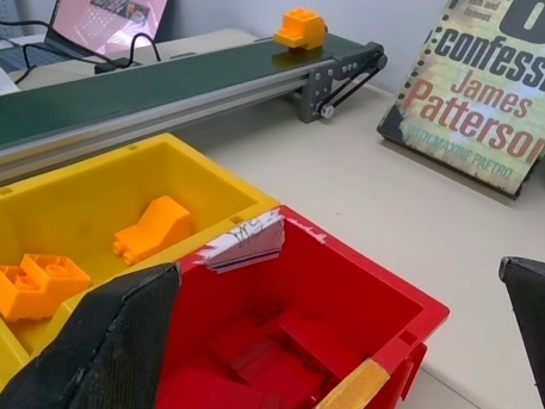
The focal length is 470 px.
Is it the case that the surface at <324, 363> lies farther from the camera than the surface at <82, 329>?
yep
Say how much deeper the surface at <298, 24> sits than the surface at <385, 291>.
32.1 cm
the depth at the surface at <273, 233>?
28.9 cm
The surface at <61, 373> — depth?
6.1 cm
If I'm looking through this camera, how far away is the surface at <36, 282>?
29.3 cm
If I drew a straight line from the surface at <61, 373> to the surface at <324, 363>, how long would it be?
21.5 cm
What's the length of the vector from the surface at <36, 282> to the surface at <385, 291>?
21.3 cm
